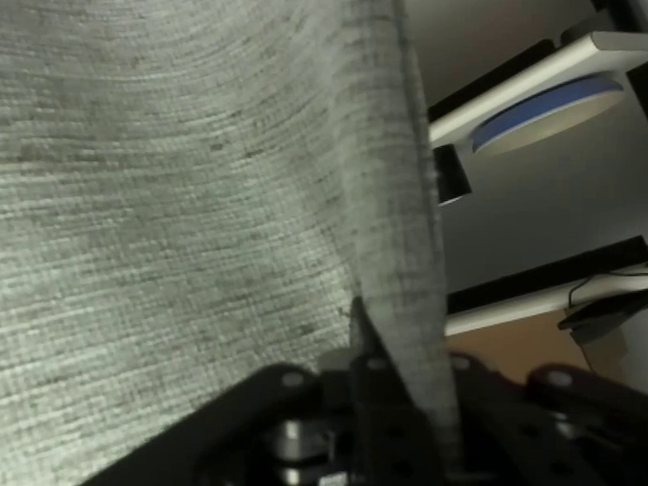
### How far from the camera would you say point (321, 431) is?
About 12.1 centimetres.

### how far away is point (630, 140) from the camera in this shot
About 109.0 centimetres.

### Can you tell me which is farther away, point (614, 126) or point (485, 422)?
Point (614, 126).

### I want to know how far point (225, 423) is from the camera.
About 10.5 centimetres.

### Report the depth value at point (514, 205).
About 120.6 centimetres.

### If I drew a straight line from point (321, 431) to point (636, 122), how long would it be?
About 112.0 centimetres.

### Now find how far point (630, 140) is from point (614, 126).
About 3.6 centimetres.

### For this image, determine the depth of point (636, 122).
About 108.3 centimetres.

